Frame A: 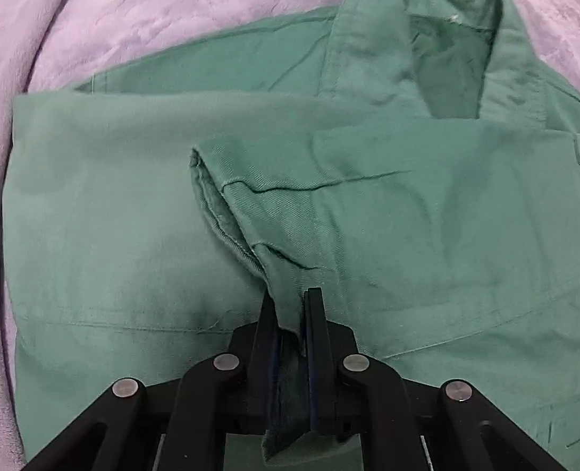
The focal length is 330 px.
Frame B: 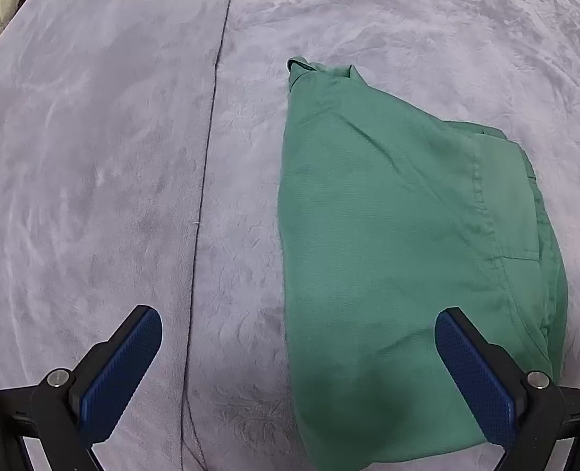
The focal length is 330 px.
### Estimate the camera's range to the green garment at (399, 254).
235 mm.

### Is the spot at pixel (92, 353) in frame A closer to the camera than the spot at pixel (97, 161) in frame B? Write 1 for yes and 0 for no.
1

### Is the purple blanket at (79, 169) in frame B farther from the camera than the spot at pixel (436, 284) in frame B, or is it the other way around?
The purple blanket at (79, 169) in frame B.

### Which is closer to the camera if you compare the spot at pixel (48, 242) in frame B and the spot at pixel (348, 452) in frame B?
The spot at pixel (348, 452) in frame B.

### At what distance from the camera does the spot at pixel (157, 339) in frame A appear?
121 mm.

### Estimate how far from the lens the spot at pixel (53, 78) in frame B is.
300 mm.

